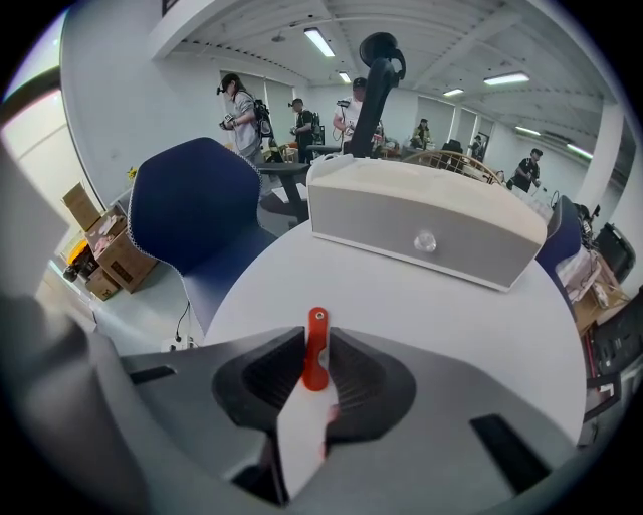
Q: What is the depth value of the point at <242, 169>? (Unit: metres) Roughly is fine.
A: 0.45 metres.
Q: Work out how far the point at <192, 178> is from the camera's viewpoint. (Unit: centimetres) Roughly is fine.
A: 37 centimetres.
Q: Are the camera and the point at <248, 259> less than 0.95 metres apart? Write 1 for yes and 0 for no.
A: 1
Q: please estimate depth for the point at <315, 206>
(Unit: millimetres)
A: 156 millimetres.
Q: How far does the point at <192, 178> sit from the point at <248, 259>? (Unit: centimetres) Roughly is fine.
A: 33 centimetres.
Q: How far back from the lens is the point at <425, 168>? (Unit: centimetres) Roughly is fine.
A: 18 centimetres.
